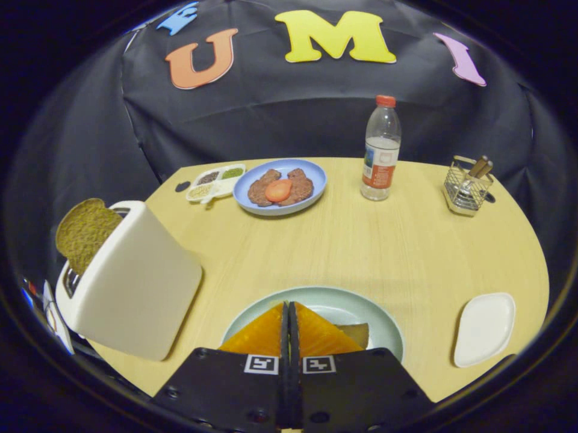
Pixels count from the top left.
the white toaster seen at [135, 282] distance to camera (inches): 5.7
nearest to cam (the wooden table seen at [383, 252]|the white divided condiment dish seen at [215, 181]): wooden table
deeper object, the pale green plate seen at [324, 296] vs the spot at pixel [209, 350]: pale green plate seen at [324, 296]
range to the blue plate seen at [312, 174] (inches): 17.8
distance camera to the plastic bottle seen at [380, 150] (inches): 11.4
